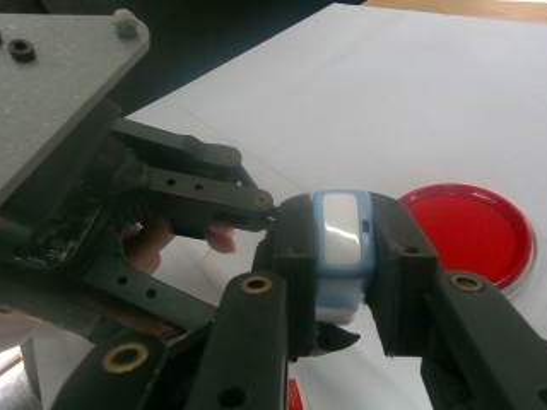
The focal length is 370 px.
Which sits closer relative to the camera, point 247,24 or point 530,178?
point 530,178

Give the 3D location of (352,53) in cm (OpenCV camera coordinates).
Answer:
(9.0, -17.0, 41.0)

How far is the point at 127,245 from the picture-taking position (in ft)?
0.53

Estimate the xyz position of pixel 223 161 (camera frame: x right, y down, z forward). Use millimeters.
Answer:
(-19, -17, 147)

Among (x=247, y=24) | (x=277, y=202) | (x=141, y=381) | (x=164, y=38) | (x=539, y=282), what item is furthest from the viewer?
(x=247, y=24)

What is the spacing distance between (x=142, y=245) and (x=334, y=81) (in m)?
0.28

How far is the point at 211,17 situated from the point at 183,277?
1.04 meters

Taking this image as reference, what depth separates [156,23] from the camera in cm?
103.8

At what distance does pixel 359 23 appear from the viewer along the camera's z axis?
465 mm

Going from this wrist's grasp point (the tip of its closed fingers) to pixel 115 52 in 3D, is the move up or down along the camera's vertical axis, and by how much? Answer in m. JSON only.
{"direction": "up", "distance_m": 0.042}

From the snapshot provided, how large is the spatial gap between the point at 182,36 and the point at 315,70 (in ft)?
2.67

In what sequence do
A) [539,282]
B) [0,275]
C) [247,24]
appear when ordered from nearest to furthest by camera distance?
[0,275]
[539,282]
[247,24]

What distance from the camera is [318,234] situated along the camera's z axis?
0.09 metres

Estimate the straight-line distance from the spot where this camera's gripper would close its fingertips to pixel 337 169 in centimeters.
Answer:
17.2

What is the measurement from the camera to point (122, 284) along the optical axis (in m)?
0.12

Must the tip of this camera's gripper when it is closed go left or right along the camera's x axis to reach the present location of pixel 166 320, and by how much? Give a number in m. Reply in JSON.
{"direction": "left", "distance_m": 0.051}

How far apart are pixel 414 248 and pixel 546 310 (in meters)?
0.14

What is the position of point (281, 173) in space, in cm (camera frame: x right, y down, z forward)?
(0.7, -2.5, 29.5)

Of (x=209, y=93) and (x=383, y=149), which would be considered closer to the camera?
(x=383, y=149)

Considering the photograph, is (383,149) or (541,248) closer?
(541,248)

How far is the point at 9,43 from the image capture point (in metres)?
0.08

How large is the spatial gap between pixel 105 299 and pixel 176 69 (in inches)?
43.76

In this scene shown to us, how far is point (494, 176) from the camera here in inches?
8.81

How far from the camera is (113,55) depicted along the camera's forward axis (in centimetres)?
8.9

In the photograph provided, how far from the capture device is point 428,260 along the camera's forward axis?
0.227 feet

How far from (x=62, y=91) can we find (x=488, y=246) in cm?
18.5

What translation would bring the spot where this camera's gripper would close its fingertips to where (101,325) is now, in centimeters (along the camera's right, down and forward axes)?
(-6.8, 2.9, 0.2)
